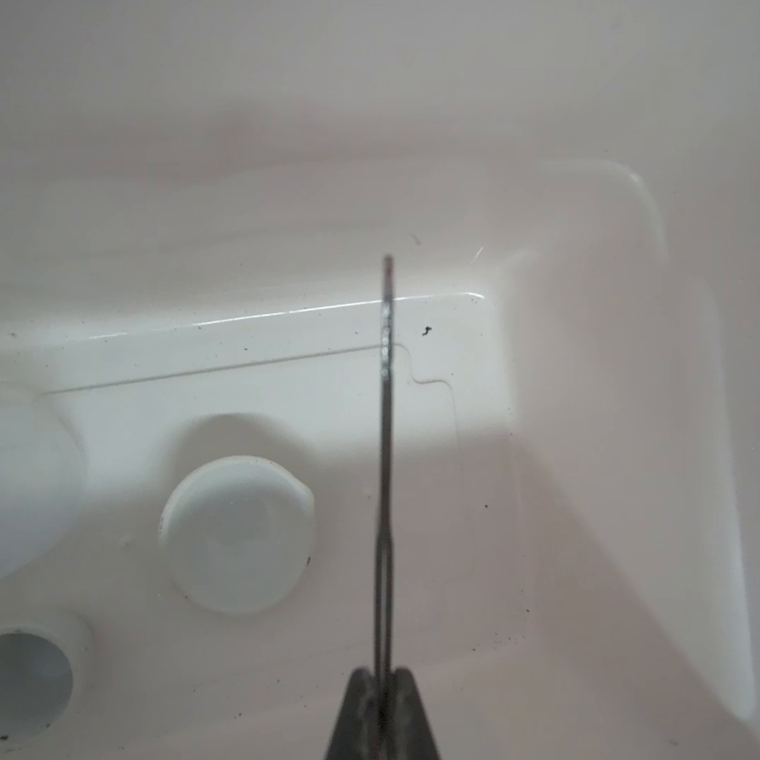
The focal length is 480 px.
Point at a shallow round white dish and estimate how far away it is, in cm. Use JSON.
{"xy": [237, 520], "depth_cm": 20.6}
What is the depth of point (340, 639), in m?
0.24
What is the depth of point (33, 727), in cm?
18.2
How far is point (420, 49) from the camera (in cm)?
9.0
